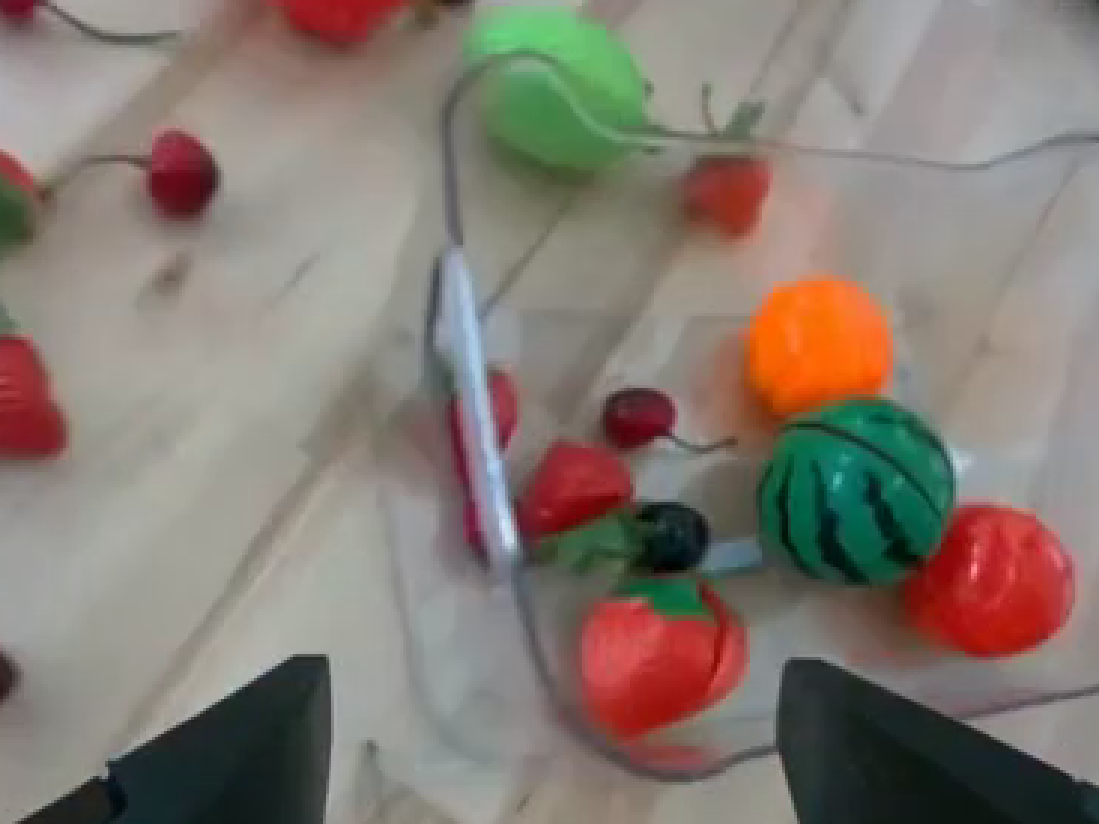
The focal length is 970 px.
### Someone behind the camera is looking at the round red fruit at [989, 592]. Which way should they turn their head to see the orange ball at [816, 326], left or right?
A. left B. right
A

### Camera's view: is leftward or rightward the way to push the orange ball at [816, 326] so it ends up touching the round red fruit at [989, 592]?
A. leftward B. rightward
B

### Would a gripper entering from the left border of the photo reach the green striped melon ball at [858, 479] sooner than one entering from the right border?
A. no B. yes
A

